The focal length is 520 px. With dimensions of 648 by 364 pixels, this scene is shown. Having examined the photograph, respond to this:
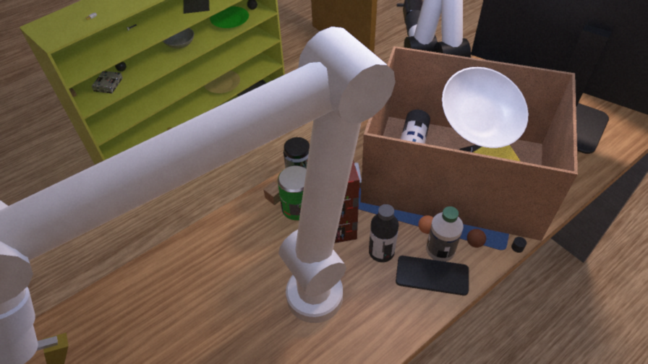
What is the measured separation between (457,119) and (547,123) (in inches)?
10.90

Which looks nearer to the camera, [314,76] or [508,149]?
[314,76]

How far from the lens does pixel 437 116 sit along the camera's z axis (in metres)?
1.318

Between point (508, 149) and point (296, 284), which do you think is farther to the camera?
point (508, 149)

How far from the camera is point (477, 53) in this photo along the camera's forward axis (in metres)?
1.341

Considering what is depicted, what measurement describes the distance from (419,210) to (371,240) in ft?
0.530

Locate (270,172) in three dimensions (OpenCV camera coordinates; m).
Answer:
(-0.221, -0.037, 2.115)

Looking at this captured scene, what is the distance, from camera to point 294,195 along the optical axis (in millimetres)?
1087

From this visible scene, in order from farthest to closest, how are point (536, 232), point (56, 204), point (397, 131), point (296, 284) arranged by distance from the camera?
point (397, 131), point (536, 232), point (296, 284), point (56, 204)

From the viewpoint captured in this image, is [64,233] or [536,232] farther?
[536,232]

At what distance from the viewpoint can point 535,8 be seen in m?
1.178

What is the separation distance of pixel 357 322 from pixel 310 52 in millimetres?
571

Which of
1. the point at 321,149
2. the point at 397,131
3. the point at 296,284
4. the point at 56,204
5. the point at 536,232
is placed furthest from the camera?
the point at 397,131

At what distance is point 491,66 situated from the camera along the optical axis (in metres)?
1.164

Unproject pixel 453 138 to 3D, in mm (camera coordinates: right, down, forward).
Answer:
(329, -111, 1309)

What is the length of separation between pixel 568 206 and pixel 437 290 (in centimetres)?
38.8

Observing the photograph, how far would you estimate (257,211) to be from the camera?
118.2 centimetres

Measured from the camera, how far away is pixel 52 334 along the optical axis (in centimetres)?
100.3

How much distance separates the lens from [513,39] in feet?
4.129

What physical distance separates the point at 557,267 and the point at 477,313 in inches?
13.87

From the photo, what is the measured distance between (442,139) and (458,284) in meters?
0.413

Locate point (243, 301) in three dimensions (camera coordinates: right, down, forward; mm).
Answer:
(-162, 240, 1038)

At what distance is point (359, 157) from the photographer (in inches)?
50.39
